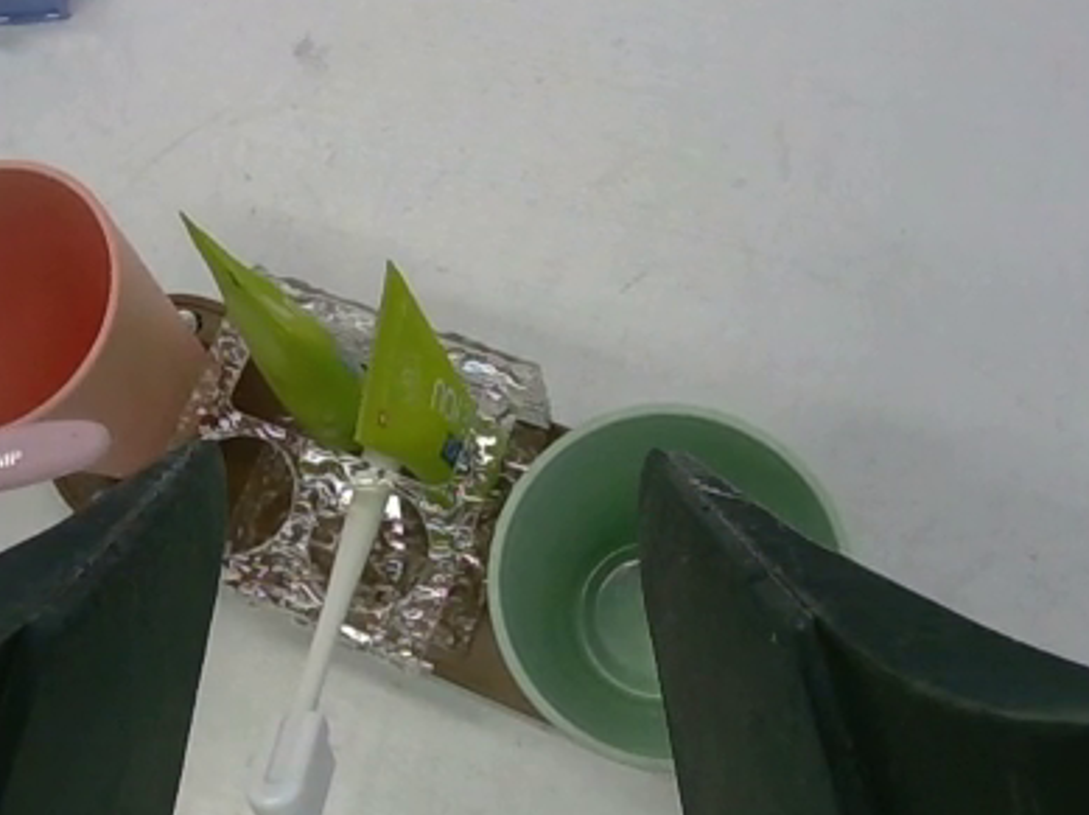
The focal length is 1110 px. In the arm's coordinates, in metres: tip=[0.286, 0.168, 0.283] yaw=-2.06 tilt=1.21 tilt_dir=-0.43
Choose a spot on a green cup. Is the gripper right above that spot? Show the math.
Green cup: at (555, 547)
Where the gripper would land: (524, 593)
Gap right in the picture ≈ 0.005 m
Gap up in the picture ≈ 0.018 m
Picture right, in the arm's axes = (cos(yaw), sin(yaw)) = (cos(-2.06), sin(-2.06)) = (-0.470, -0.883)
Picture up, in the arm's axes = (-sin(yaw), cos(yaw)) = (0.883, -0.470)
Move = gap right × picture right + gap up × picture up = 0.005 × (-0.470, -0.883) + 0.018 × (0.883, -0.470) = (0.014, -0.013) m
New position = tip + move = (0.286, 0.168) + (0.014, -0.013) = (0.300, 0.155) m
Length of the move = √(0.014² + (-0.013)²) = 0.019 m
Lined up (within 0.02 m)? 0.019 < 0.02, so yes
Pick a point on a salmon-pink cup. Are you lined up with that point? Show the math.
Salmon-pink cup: at (1, 309)
Where the gripper would land: (524, 593)
Gap right in the picture ≈ -0.184 m
Gap up in the picture ≈ 0.103 m
Picture right, in the arm's axes = (cos(yaw), sin(yaw)) = (cos(-2.06), sin(-2.06)) = (-0.470, -0.883)
Picture up, in the arm's axes = (-sin(yaw), cos(yaw)) = (0.883, -0.470)
Move = gap right × picture right + gap up × picture up = -0.184 × (-0.470, -0.883) + 0.103 × (0.883, -0.470) = (0.177, 0.114) m
New position = tip + move = (0.286, 0.168) + (0.177, 0.114) = (0.463, 0.282) m
Length of the move = √(0.177² + 0.114²) = 0.211 m
Lined up (within 0.02 m)? 0.211 ≥ 0.02, so no
